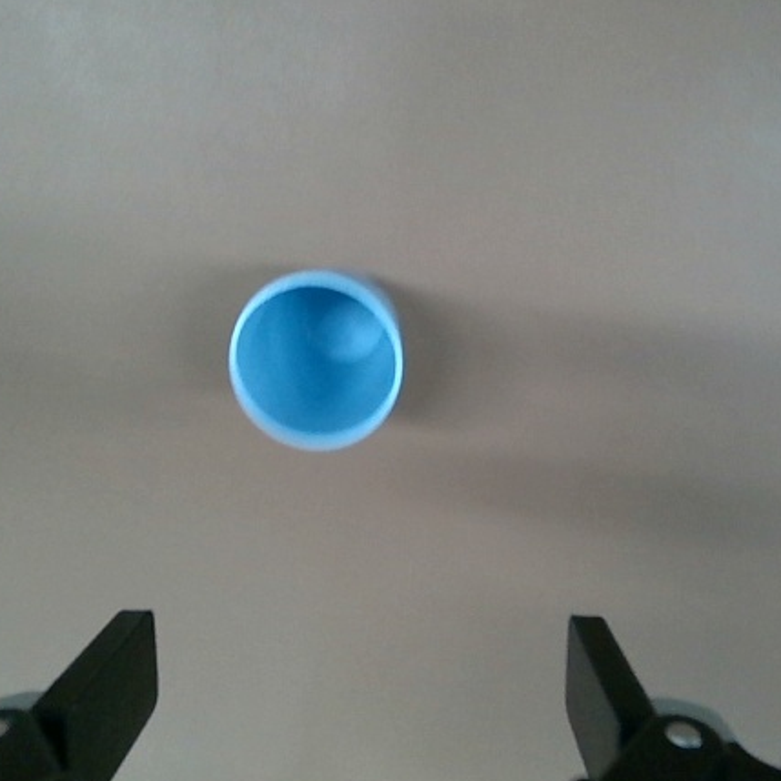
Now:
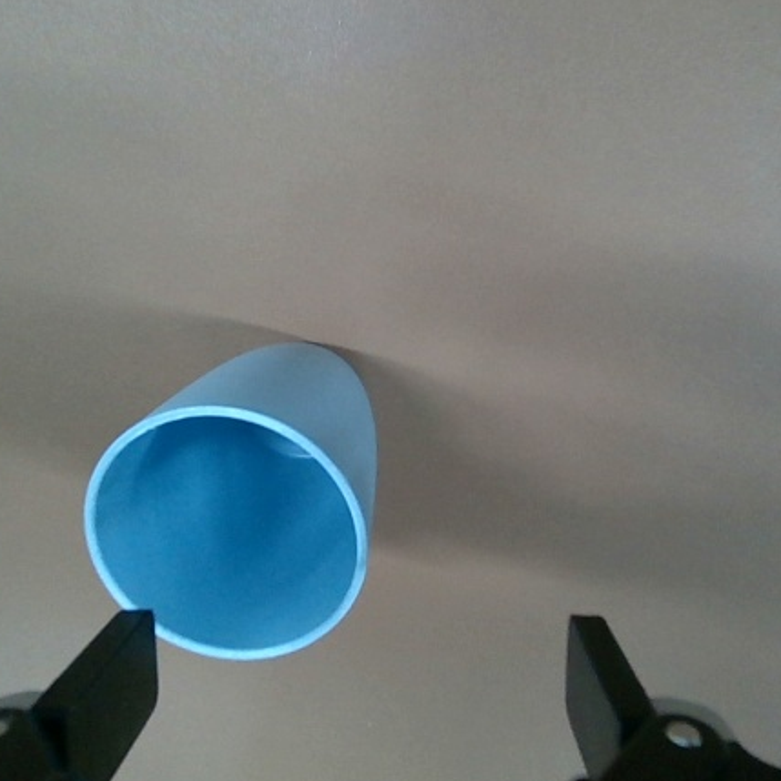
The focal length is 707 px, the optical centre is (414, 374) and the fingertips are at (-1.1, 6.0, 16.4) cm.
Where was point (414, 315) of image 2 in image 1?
[421, 248]
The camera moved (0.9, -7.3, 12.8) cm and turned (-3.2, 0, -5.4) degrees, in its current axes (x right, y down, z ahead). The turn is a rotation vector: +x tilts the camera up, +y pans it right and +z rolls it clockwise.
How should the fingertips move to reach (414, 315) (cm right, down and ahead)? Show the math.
Match in image 1: (421, 248)
Lens distortion: small
Corrected for the turn = (421, 248) rotated by (3.2, 0, 5.4) degrees = (435, 208)
Disparity in y = 208 − 315 = -107 px
Pixels from centre = 208 − 374 = -166 px
Depth = (focal length × move down − pixels from centre × move ahead) / disparity = (707 × (-7.3) − (-166) × 12.8) / (-107) = (-5161.1 − (-2124.8)) / (-107) = -3036.3 / (-107) = 28.4 cm
Right of the camera = (x − centre x) × depth / focal length = (414 − 414) × 28.4 / 707 = 0.0 cm
Down from the camera = (y − centre y) × depth / focal length = (315 − 374) × 28.4 / 707 = -2.4 cm
Offset = (right, down, depth) − fingertips = (0.0, -2.4, 28.4) − (-1.1, 6.0, 16.4) = (1.1, -8.4, 12.0) cm
Between the fingers? no
